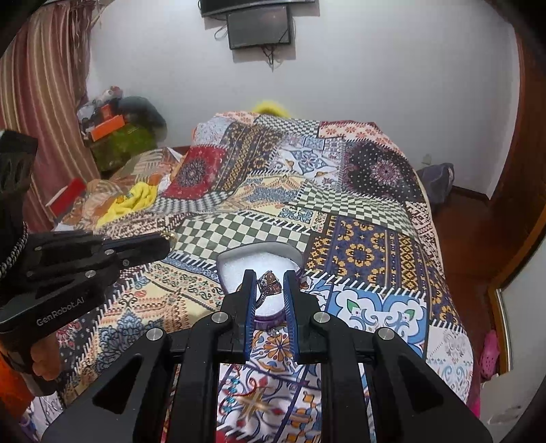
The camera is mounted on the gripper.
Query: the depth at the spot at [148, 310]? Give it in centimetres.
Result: 22.0 centimetres.
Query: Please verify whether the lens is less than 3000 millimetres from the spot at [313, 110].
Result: yes
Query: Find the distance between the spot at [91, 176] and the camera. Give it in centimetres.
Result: 132.3 centimetres from the camera.
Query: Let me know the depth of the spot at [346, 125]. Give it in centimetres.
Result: It's roughly 66.5 centimetres from the lens.
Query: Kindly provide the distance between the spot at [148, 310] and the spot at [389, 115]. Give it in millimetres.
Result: That's roughly 1576 millimetres.
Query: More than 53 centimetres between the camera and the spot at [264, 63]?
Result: yes
